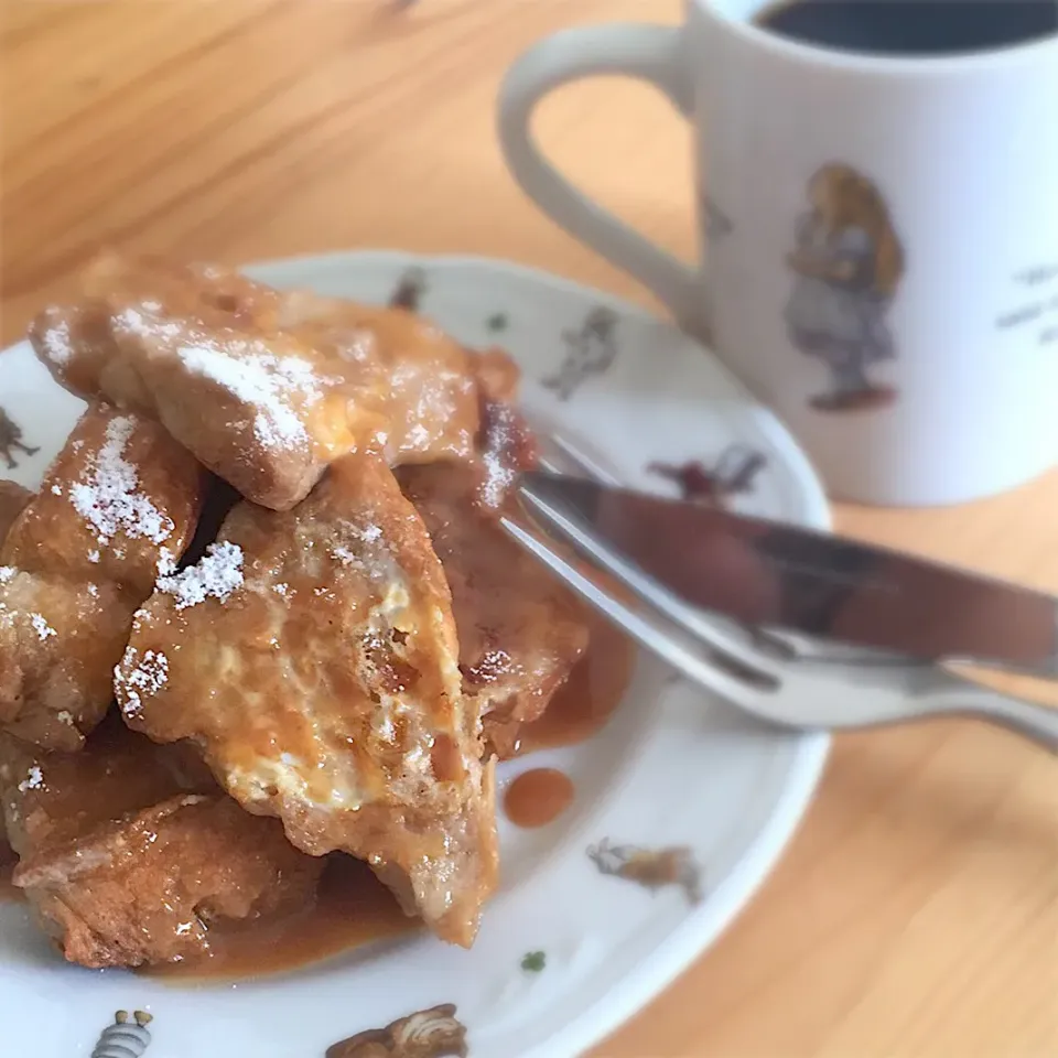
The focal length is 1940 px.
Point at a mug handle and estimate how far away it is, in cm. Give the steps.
Pixel: (553, 186)
Opposite edges: (569, 30), (679, 321)
Size in pixels = sqrt((679 - 569)^2 + (321 - 30)^2) = 311 px
Actual size: about 6.0 cm
Depth = focal length * actual size / size in pixels = 1940 * 6.0 / 311 = 37.4 cm
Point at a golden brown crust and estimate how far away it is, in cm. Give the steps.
Pixel: (330, 687)
Opposite edges: (227, 518), (475, 928)
Size in pixels = sqrt((475 - 227)^2 + (928 - 518)^2) = 479 px
Actual size: about 7.4 cm
Depth = focal length * actual size / size in pixels = 1940 * 7.4 / 479 = 30.0 cm
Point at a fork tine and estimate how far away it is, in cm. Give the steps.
Pixel: (641, 624)
Opposite edges: (500, 522), (745, 699)
Size in pixels = sqrt((745 - 500)^2 + (699 - 522)^2) = 302 px
Actual size: about 5.2 cm
Depth = focal length * actual size / size in pixels = 1940 * 5.2 / 302 = 33.4 cm
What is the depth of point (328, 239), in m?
0.454
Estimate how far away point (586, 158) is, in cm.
47.1
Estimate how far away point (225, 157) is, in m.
0.481
